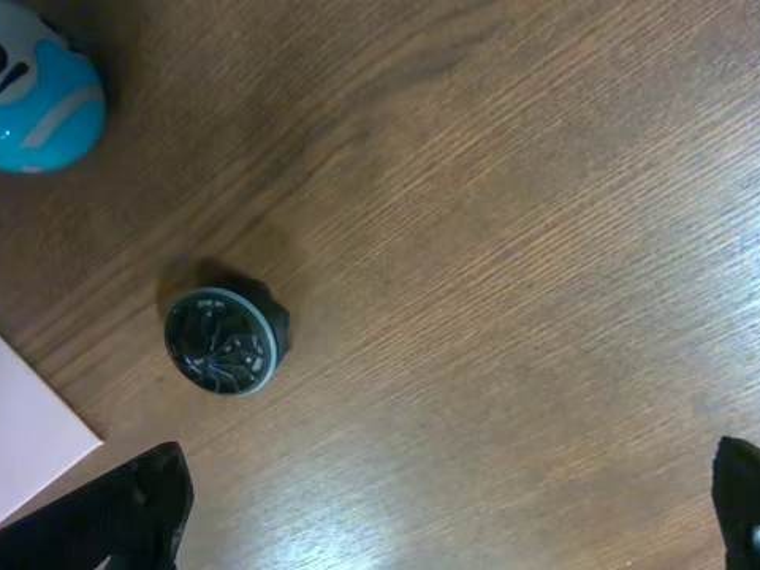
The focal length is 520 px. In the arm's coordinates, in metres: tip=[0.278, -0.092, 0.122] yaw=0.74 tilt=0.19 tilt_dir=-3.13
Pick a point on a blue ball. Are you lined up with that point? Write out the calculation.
Blue ball: pixel (21, 111)
Going straight down, the gripper lands at: (483, 274)
Offset right in the picture ≈ -0.159 m
Offset up in the picture ≈ 0.065 m
Picture right, in the arm's axes = (cos(yaw), sin(yaw)) = (cos(0.74), sin(0.74)) = (0.738, 0.674)
Picture up, in the arm's axes = (-sin(yaw), cos(yaw)) = (-0.674, 0.738)
Move = offset right × picture right + offset up × picture up = -0.159 × (0.738, 0.674) + 0.065 × (-0.674, 0.738) = (-0.161, -0.059) m
Goal = tip + move = (0.278, -0.092) + (-0.161, -0.059) = (0.117, -0.151) m
Length of the move = √((-0.161)² + (-0.059)²) = 0.171 m
Lined up (within 0.02 m)? 0.171 ≥ 0.02, so no
